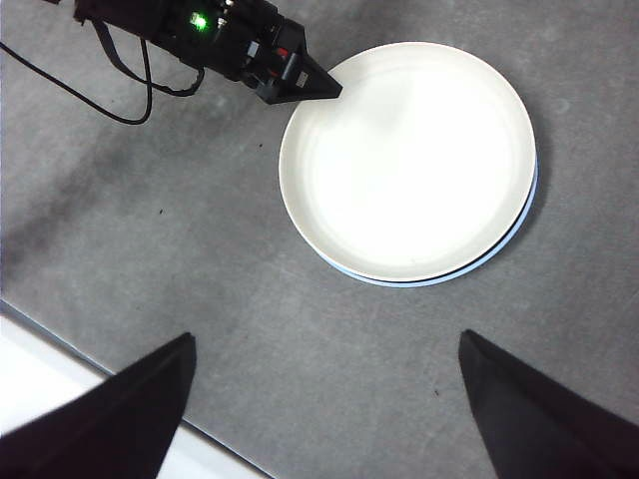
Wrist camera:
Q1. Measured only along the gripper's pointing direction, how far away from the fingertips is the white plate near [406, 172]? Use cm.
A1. 28.3 centimeters.

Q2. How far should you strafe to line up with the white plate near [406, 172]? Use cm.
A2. Close to 6.9 centimeters to the right.

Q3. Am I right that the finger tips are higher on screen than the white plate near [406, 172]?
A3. No.

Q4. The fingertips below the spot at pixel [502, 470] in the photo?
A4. No.

